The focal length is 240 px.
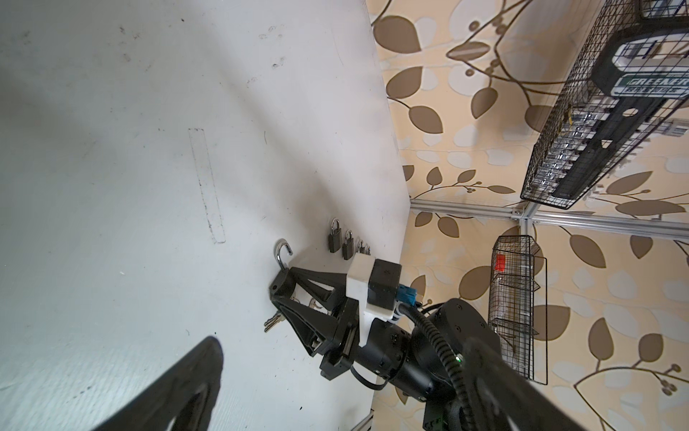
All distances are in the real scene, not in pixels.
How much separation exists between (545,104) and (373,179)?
15.85 inches

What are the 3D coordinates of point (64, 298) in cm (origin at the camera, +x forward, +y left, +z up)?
(13.0, 15.2, -4.2)

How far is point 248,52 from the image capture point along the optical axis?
0.217m

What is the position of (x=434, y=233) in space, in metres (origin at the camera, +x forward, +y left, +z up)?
(0.985, -0.371, -0.070)

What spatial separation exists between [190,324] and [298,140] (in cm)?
20.6

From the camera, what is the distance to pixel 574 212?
0.803 metres

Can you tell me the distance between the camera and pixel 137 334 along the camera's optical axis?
0.163m

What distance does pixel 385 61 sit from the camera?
541 mm

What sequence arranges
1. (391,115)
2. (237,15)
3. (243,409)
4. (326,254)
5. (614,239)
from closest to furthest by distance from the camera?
(237,15) < (243,409) < (326,254) < (391,115) < (614,239)

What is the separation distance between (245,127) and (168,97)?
0.066 m

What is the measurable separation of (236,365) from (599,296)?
3.345 feet

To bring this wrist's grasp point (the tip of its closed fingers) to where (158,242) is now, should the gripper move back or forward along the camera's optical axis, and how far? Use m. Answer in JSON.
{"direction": "forward", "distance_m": 0.074}

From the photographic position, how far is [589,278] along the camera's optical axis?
756 millimetres

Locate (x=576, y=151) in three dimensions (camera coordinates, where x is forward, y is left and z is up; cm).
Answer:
(41.3, -40.2, 10.2)

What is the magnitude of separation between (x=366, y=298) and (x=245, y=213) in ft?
0.453

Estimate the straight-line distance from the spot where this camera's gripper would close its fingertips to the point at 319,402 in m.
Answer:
0.421

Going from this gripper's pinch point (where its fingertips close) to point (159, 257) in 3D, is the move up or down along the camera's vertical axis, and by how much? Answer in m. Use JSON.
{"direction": "up", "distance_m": 0.023}

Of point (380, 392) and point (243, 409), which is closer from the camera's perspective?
point (243, 409)

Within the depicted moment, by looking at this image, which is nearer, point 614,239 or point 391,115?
point 391,115

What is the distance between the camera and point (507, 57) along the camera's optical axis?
18.33 inches

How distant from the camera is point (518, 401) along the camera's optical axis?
0.064 m

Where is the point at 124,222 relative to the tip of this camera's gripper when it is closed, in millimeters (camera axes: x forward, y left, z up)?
(56, 137, 47)

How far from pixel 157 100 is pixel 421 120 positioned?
0.626 meters

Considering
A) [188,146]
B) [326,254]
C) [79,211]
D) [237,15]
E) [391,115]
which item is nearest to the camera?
[79,211]

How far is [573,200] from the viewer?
1.619 ft

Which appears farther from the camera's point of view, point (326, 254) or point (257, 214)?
point (326, 254)

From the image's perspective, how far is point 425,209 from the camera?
3.361 feet
